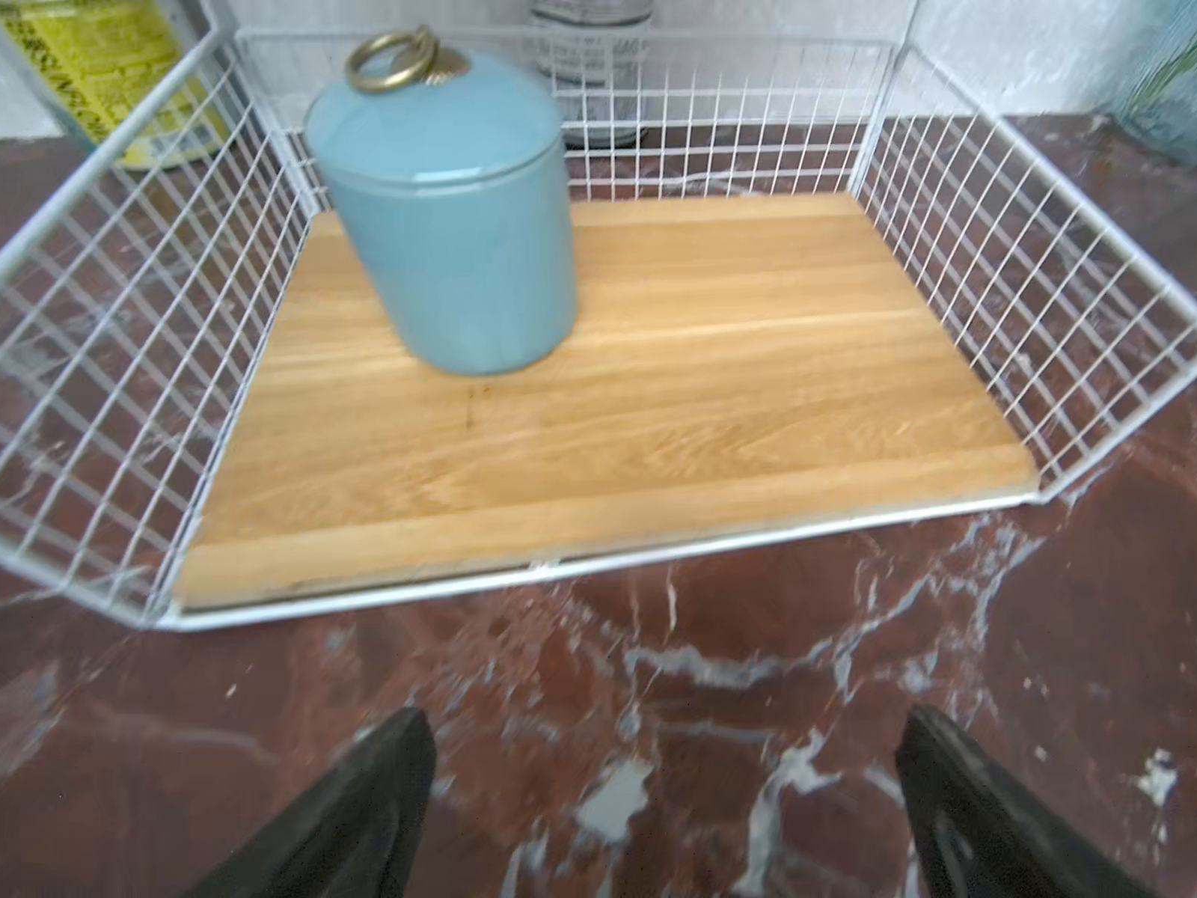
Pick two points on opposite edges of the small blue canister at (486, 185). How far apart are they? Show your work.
True size: about 6.9 cm
Edges: (352, 243), (563, 153)
Apparent size = sqrt((563 - 352)^2 + (243 - 153)^2) = 229 px
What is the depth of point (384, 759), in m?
0.081
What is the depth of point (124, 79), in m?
0.256
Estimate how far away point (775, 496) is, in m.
0.179
